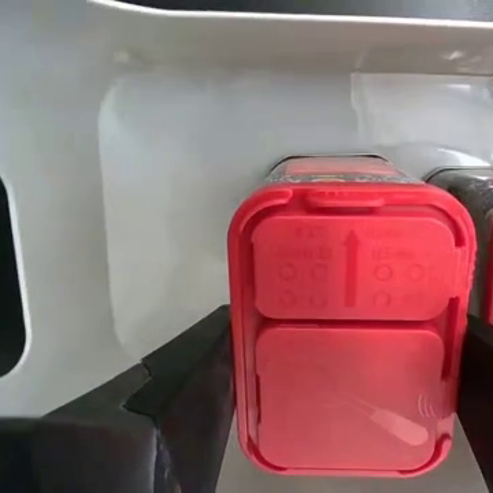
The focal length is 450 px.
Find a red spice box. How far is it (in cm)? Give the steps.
Position in the image: (349, 329)
Edge pixels: (231, 313), (464, 319)
Size in pixels = √((464 - 231)² + (319 - 313)²) = 233 px
Real size ≈ 4.6 cm
Depth = focal length · real size / size in pixels = 450 · 4.6 / 233 = 8.9 cm
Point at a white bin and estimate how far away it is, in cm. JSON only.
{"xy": [19, 123], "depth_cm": 12.4}
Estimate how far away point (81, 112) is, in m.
0.152
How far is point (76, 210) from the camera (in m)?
0.155
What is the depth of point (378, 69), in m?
0.155
